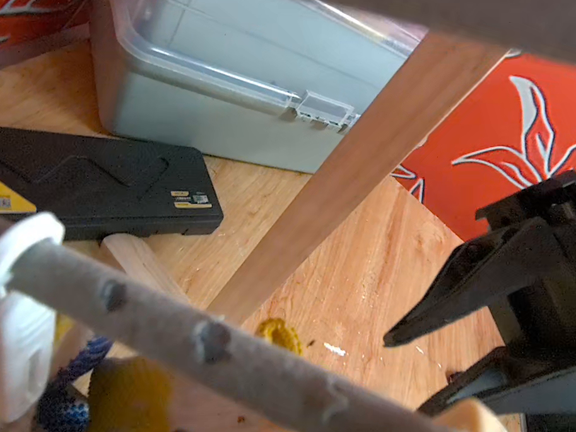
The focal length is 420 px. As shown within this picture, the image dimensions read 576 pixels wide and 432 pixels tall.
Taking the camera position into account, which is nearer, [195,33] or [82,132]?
[195,33]

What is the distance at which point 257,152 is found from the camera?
49.6cm

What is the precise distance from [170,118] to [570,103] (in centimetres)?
60.0

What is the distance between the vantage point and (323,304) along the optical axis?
47.1 centimetres

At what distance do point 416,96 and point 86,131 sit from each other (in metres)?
0.341

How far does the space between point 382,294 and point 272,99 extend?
0.896ft

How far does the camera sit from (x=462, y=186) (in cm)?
77.0

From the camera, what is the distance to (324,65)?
413 mm

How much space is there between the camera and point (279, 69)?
40.1 cm

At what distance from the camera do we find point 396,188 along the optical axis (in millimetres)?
720

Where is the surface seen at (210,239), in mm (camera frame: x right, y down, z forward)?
(-76, 22, 429)

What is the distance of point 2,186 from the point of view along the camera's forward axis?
0.315 meters

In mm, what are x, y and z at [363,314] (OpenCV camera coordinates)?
(91, 108, 500)

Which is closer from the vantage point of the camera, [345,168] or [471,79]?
[471,79]

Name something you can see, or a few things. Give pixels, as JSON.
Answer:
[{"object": "grey hanger bar", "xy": [283, 383]}]

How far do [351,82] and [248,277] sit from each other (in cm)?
24.9

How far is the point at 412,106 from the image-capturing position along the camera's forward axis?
0.598ft

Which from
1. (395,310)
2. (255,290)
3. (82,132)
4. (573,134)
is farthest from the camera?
(573,134)
